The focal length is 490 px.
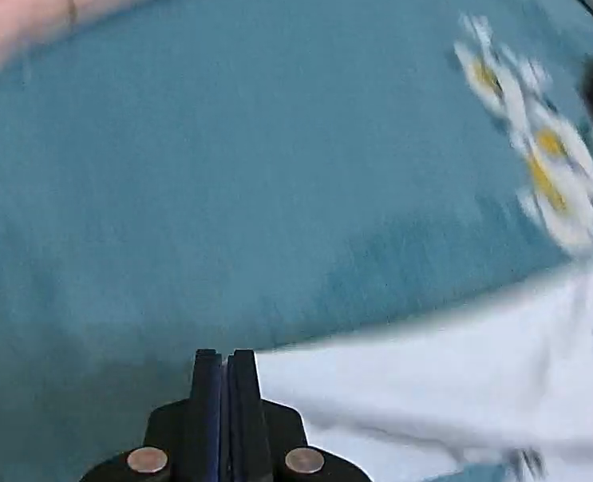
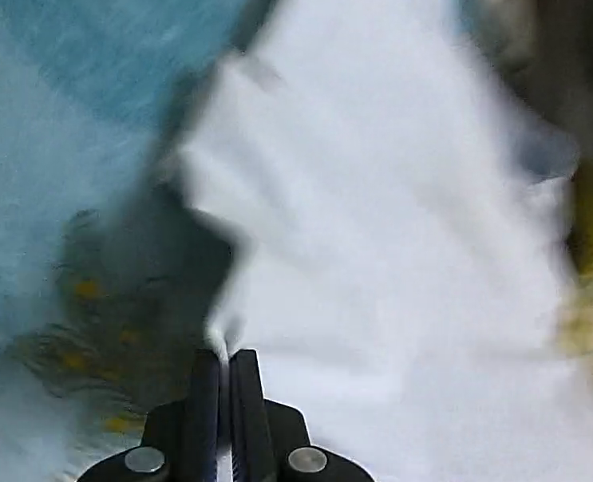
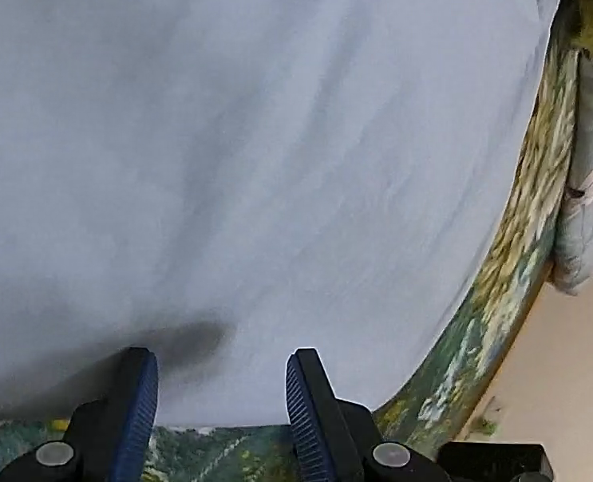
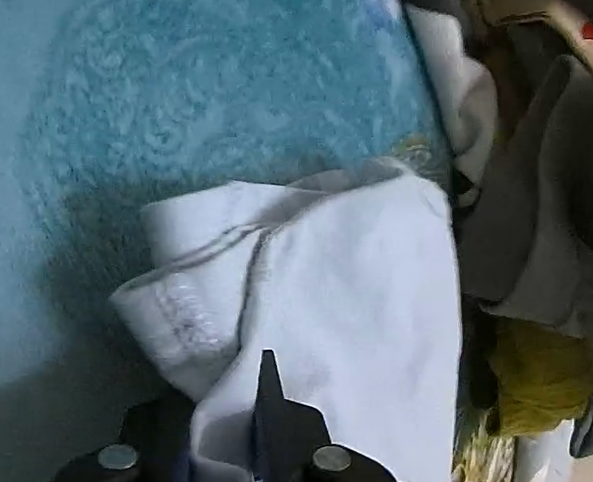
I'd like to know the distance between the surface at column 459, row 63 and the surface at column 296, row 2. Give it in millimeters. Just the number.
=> 140
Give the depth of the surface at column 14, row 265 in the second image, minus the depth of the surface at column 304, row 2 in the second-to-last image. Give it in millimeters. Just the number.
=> 41
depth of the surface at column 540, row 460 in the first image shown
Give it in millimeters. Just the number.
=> 229
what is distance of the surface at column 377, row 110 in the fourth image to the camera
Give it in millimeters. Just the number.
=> 236
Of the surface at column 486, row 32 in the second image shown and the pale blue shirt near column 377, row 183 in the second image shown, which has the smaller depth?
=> pale blue shirt near column 377, row 183 in the second image shown
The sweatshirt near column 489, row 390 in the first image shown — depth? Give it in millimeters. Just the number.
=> 227
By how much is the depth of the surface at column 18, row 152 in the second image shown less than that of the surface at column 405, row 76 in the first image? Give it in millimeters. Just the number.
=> 151
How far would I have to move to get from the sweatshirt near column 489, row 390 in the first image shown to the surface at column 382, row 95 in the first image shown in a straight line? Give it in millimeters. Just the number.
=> 183
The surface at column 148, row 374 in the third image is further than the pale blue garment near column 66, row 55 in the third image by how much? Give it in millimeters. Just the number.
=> 35
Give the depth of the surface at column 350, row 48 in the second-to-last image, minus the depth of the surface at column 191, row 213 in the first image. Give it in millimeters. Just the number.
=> -102
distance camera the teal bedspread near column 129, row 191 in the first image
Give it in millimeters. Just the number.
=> 231
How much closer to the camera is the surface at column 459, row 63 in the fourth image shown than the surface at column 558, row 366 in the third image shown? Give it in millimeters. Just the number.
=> 1331
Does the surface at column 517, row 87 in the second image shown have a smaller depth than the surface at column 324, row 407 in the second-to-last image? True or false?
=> False.
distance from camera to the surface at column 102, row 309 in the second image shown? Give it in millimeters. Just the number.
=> 179
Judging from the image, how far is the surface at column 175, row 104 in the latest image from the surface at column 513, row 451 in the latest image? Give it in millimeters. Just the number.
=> 754
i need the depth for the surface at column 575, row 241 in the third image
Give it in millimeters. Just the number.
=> 803
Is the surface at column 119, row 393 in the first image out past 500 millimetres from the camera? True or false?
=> False.
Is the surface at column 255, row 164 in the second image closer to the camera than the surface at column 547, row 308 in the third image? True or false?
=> True.
